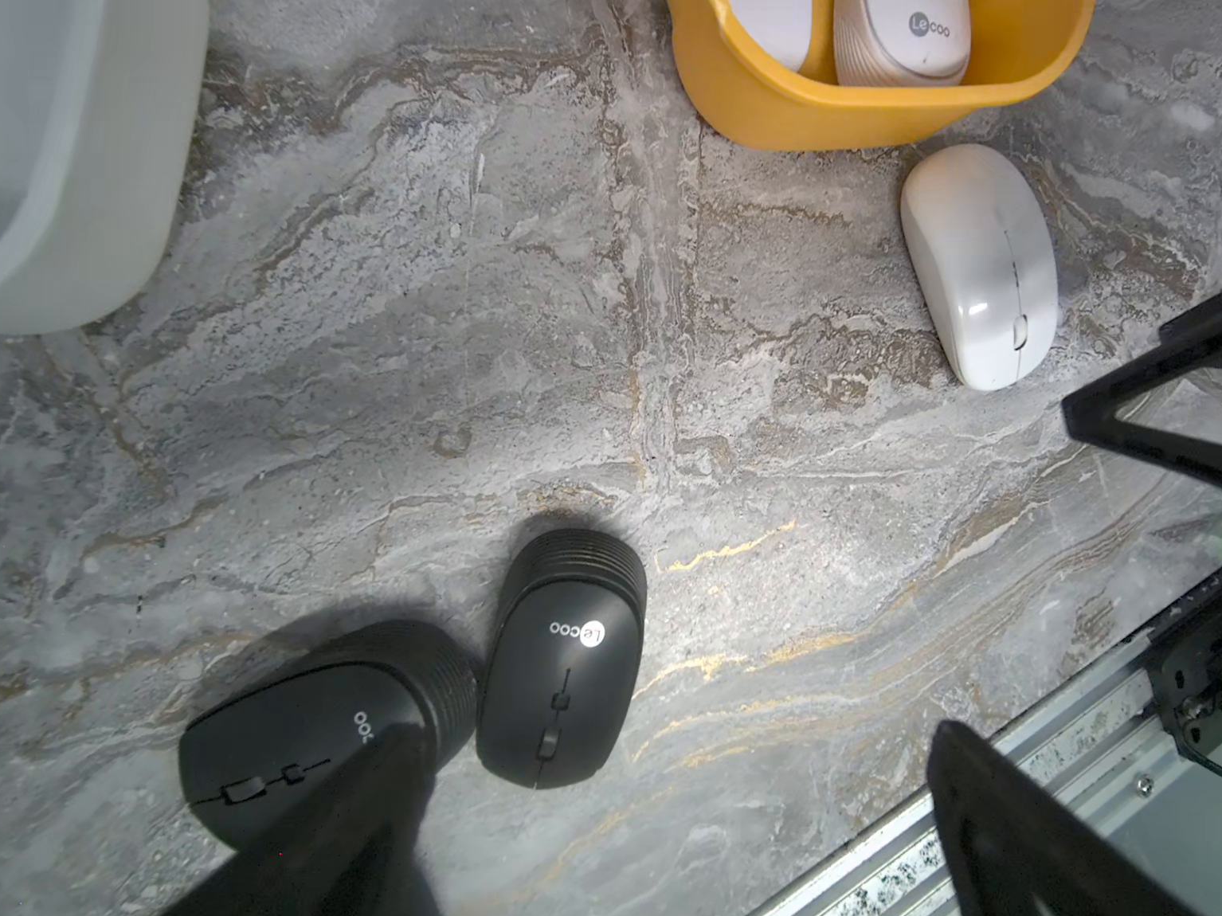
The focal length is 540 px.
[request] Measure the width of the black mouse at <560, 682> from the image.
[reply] Around 5.4 cm
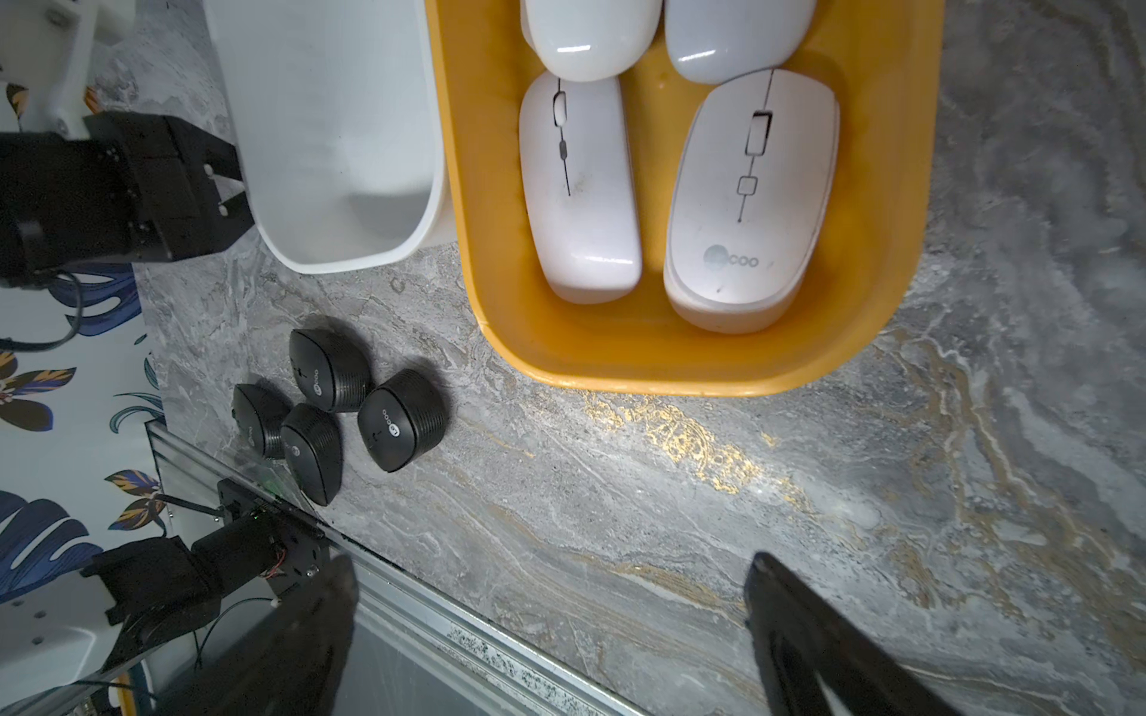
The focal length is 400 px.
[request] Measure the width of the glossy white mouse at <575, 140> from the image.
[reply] Around 5.3 cm
